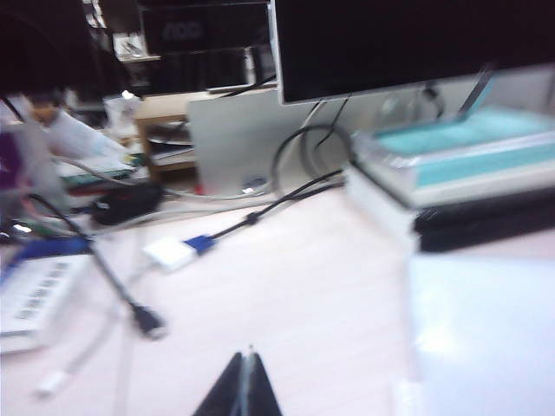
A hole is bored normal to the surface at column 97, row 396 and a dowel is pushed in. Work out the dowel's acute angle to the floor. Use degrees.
~90 deg
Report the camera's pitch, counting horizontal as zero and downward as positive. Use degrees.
~25 deg
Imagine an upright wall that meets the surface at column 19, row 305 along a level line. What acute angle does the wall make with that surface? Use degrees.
~89 deg
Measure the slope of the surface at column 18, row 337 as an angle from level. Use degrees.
~55 deg
